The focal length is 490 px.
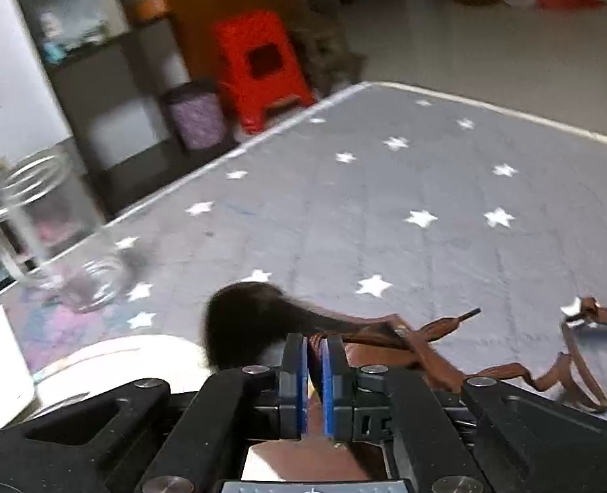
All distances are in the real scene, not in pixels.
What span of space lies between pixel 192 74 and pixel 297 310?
7.464ft

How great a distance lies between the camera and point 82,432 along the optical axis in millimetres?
74

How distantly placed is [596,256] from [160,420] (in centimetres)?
34.3

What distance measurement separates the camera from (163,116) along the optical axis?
2136mm

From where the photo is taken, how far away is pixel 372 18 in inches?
147.40

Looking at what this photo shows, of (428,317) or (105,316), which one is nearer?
(428,317)

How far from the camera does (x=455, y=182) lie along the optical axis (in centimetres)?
44.1

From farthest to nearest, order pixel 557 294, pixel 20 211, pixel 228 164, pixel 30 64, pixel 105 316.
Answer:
pixel 30 64
pixel 228 164
pixel 105 316
pixel 20 211
pixel 557 294

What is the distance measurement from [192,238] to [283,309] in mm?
237

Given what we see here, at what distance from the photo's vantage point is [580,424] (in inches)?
2.77

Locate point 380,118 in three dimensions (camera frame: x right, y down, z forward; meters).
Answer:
(0.094, -0.156, 0.585)

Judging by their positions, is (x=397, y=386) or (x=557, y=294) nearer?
(x=397, y=386)

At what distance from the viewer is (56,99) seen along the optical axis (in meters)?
1.69

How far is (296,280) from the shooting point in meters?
0.39

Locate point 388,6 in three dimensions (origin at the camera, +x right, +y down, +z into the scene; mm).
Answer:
(761, -2155, 4003)

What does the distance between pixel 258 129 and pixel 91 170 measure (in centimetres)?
77.1

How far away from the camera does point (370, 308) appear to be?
1.134 ft
